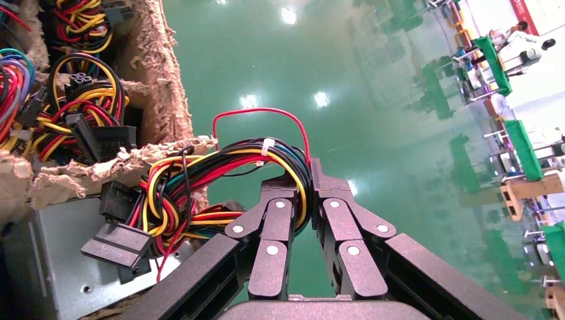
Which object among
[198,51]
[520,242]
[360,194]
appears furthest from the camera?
[520,242]

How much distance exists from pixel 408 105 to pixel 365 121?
3.422ft

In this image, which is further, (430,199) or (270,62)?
(430,199)

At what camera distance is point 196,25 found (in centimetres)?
143.0

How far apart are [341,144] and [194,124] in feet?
3.349

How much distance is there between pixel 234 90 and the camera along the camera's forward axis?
1466mm

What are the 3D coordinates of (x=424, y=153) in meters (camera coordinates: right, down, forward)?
(1.392, -0.094, 2.883)

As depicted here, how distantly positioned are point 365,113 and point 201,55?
53.82 inches

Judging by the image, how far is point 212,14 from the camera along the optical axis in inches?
59.76

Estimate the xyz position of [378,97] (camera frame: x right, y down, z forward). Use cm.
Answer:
(81.2, -56.6, 250.9)

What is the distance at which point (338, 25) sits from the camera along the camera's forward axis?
241.0 cm

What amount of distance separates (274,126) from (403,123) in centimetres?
165.9

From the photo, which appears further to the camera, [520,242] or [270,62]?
[520,242]

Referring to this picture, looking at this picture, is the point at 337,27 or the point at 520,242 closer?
the point at 337,27

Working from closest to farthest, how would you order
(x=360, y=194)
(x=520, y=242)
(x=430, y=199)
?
1. (x=360, y=194)
2. (x=430, y=199)
3. (x=520, y=242)

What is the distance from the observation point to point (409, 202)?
92.15 inches

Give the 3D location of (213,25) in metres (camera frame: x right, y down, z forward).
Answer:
(-0.367, -0.713, 1.500)

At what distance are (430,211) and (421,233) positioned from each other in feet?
1.090

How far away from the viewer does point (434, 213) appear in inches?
102.91

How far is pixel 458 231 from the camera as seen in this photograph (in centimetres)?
289.1

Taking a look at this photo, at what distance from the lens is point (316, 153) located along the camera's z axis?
1746mm

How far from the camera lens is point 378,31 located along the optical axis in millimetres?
2993

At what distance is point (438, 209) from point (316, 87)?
1726 mm
